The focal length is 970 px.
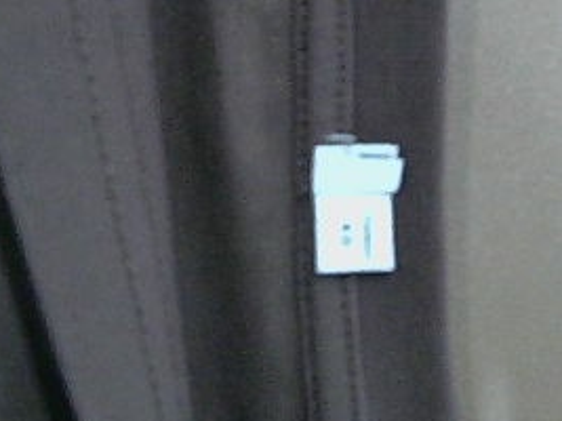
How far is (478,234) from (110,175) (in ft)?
0.187

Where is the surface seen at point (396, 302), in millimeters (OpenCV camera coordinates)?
(18, 14, 148)

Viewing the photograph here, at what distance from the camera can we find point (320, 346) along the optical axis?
0.147 m

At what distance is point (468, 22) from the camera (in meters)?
0.148

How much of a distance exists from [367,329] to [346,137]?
29mm

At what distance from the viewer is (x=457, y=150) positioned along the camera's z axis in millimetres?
150

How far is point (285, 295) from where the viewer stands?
5.76 inches

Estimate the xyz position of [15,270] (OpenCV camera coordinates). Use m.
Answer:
(-0.037, 0.008, 0.142)

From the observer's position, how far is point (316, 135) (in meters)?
0.145

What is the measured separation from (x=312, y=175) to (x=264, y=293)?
1.9 centimetres

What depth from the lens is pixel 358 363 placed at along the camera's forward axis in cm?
14.8

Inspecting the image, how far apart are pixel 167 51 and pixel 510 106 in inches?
2.10

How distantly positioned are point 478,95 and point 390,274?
3.1 cm

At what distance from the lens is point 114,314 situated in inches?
5.42

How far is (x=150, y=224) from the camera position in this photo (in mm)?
138

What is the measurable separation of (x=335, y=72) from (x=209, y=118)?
0.020 metres

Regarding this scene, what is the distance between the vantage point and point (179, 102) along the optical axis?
5.67 inches

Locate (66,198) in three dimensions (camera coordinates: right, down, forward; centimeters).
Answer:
(-2.9, -0.2, 13.7)
